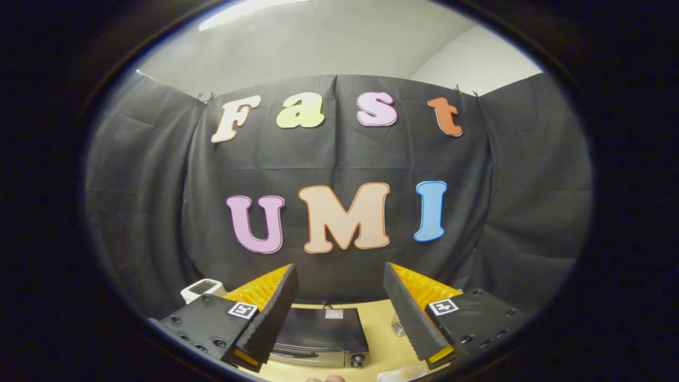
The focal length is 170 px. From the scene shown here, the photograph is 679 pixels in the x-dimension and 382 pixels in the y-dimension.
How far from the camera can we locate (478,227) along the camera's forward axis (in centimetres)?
72.0

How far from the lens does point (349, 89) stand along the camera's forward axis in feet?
2.356

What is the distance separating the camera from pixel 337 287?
0.678m

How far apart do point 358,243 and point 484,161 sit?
2.699 ft

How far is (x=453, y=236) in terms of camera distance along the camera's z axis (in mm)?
689

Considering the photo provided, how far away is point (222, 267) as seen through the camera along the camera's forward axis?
674 mm

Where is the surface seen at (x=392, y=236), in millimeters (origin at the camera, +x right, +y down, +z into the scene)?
(201, 181, 680)

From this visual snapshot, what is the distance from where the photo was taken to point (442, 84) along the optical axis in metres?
0.878

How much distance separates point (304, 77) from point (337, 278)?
3.904ft

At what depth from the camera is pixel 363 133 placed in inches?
27.45

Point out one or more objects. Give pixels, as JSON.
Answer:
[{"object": "wooden table", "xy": [379, 329]}, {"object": "white plate", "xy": [400, 374]}, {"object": "white slotted appliance", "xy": [203, 288]}, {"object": "black toaster oven", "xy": [321, 334]}, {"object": "knob", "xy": [356, 359]}]

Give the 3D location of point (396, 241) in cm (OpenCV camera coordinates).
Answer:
(21.9, 20.6, 68.1)

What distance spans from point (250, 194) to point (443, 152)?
35.74 inches

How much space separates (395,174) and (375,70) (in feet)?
4.467

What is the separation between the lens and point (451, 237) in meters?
0.690
